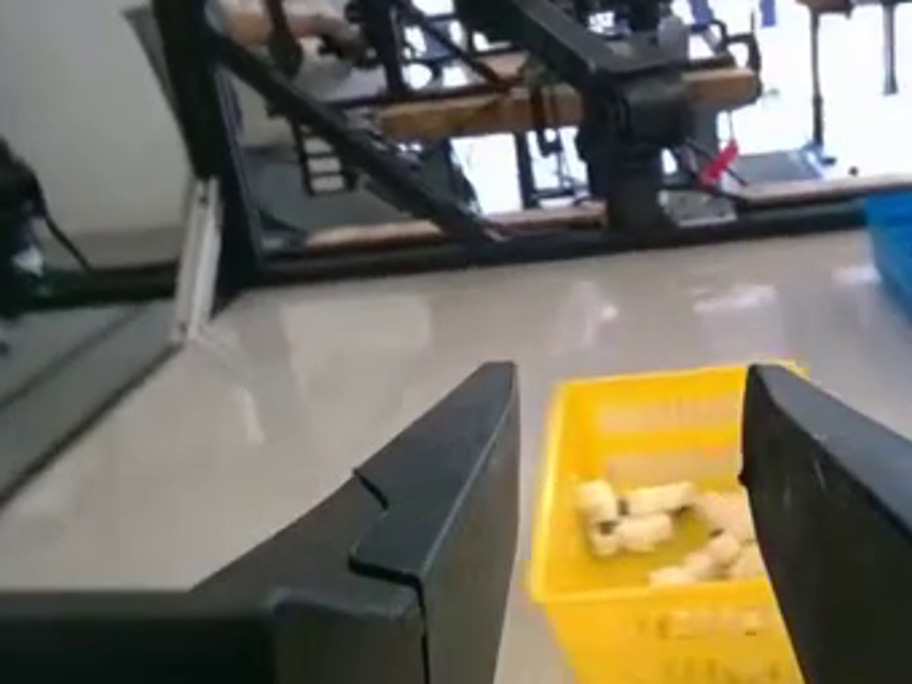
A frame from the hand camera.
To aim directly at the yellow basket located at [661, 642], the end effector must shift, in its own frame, down.
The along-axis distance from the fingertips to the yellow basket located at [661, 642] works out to 14 centimeters.
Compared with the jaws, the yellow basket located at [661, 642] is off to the right.
